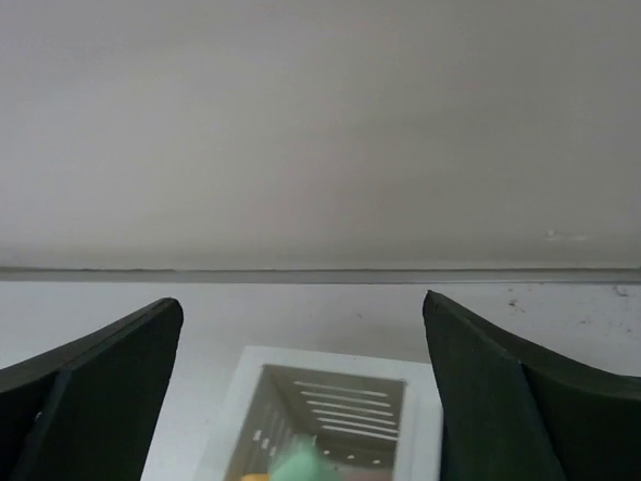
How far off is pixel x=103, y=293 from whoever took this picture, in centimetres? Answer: 50.0
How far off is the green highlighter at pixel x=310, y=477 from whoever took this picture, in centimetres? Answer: 17.4
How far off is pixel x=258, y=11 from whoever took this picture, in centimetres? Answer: 27.2
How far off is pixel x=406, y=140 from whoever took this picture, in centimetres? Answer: 31.8
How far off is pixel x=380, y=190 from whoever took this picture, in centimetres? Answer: 35.9
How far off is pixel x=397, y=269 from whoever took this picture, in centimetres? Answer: 42.3
